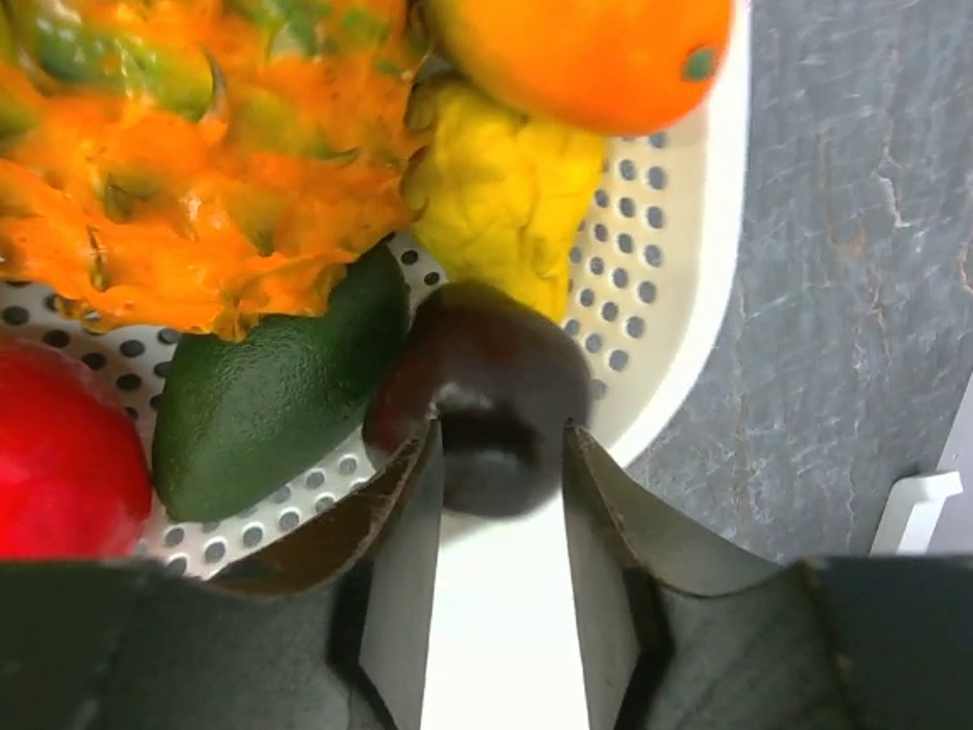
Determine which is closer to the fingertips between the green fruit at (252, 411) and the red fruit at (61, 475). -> The green fruit
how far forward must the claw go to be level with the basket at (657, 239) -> Approx. 0.071 metres
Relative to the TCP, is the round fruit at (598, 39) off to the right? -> Yes
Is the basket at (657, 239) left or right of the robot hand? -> Right
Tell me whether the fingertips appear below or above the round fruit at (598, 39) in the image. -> Below
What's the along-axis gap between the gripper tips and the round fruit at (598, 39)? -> Approx. 0.042 metres
